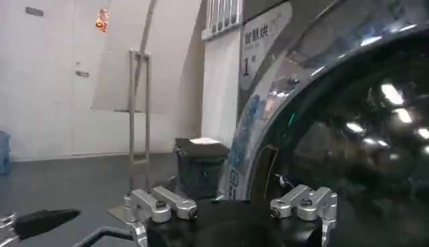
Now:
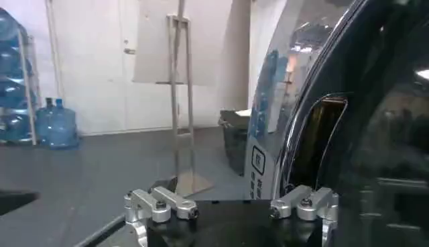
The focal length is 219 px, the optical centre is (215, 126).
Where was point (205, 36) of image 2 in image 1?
[164, 70]
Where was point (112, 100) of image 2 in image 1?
[56, 123]
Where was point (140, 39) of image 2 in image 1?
[101, 68]
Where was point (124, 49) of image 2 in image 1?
[75, 71]
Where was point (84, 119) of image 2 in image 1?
[20, 143]
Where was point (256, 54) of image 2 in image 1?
[209, 88]
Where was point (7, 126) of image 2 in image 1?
out of view
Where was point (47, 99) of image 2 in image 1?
out of view
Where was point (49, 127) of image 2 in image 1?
out of view
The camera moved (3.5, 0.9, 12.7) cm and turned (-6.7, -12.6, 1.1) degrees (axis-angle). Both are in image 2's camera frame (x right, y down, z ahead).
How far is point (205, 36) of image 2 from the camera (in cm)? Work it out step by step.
In image 1: (164, 70)
Lens distortion: small
Without the rotation = (164, 70) rotated by (6.7, 12.6, -1.1) degrees = (211, 44)
Disparity in y = 44 - 36 = 8 px, too small to triangulate
Estimated depth: about 149.1 cm
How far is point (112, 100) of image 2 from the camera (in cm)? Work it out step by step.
In image 1: (56, 123)
Lens distortion: small
Without the rotation = (56, 123) rotated by (6.7, 12.6, -1.1) degrees = (119, 101)
Disparity in x = 119 - 112 = 7 px, too small to triangulate
Estimated depth: about 305.6 cm
